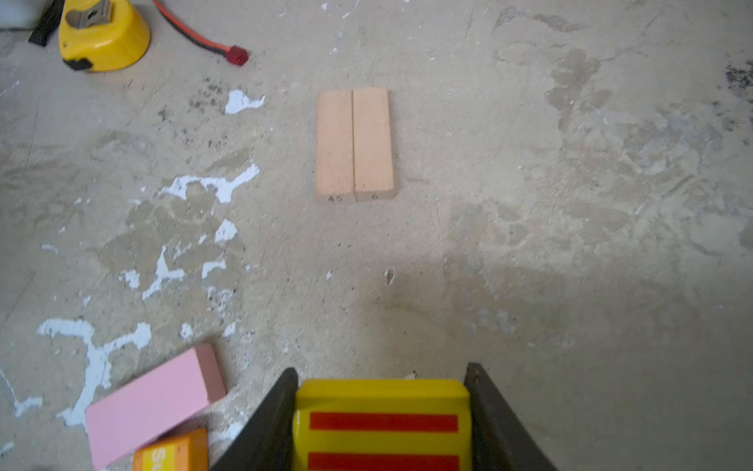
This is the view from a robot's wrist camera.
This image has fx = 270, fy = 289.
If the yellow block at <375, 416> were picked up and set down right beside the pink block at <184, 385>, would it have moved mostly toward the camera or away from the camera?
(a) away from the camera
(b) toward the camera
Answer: a
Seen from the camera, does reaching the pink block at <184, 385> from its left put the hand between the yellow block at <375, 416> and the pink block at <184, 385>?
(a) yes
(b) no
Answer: b
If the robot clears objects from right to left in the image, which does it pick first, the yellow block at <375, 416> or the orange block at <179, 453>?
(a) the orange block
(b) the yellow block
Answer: b
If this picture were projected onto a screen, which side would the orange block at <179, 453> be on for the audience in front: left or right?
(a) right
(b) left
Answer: b
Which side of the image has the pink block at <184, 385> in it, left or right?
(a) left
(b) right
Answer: a
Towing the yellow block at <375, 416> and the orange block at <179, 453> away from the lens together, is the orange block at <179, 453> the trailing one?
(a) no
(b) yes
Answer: a
